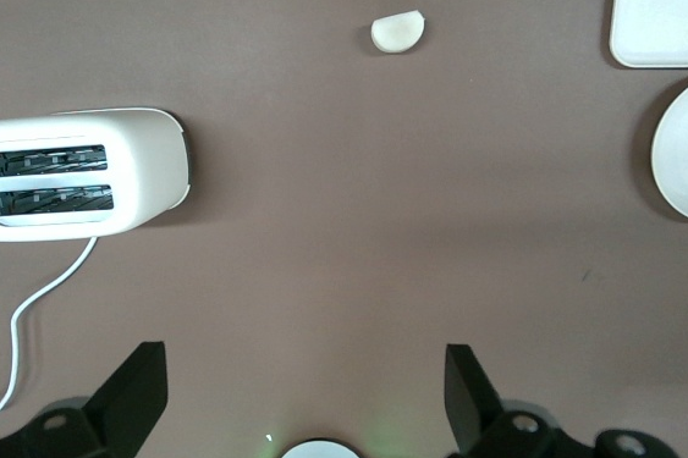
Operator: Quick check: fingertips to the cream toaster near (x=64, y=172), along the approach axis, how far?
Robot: In the gripper's forward direction, the gap from the tips to the cream toaster near (x=64, y=172) measures 13.2 in.
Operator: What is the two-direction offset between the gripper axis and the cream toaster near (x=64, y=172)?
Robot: Aligning the claw with the cream toaster near (x=64, y=172) in the gripper frame takes 10.8 in to the left and 2.2 in up.
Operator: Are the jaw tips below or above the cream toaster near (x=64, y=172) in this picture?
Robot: In the picture, the jaw tips are below the cream toaster near (x=64, y=172).
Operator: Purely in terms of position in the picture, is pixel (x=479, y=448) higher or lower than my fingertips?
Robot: Pixel (x=479, y=448) is lower in the picture.
